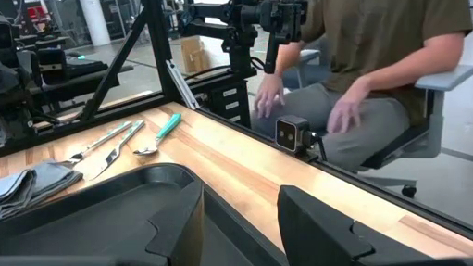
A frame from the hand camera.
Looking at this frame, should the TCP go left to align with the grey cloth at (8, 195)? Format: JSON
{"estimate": true}
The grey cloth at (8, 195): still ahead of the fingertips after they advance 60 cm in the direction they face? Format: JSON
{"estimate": false}
